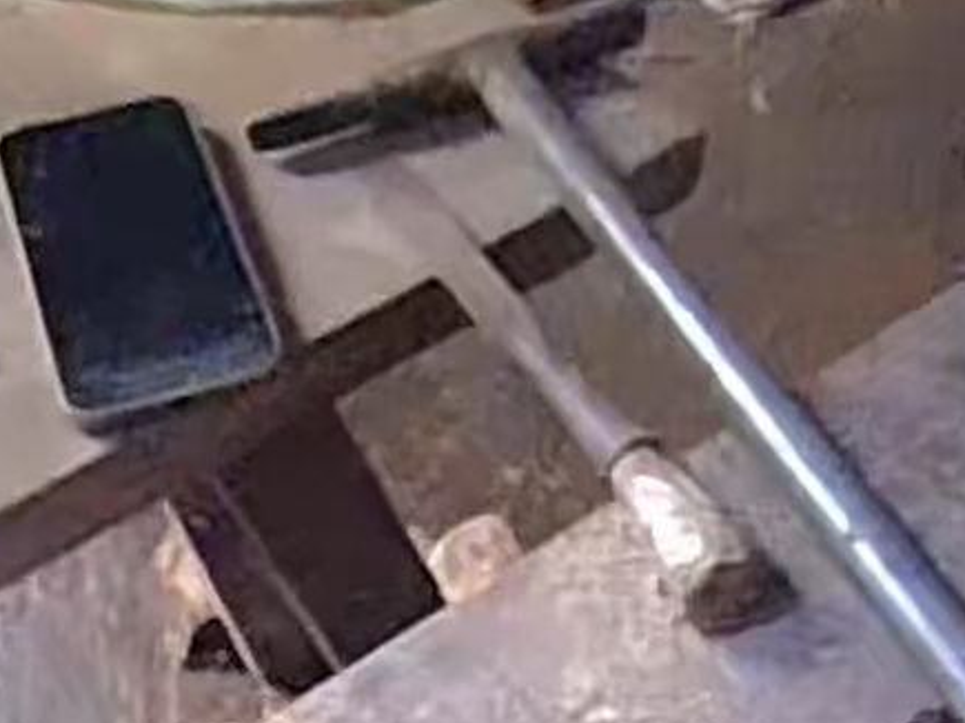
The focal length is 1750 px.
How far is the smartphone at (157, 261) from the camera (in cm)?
63.9
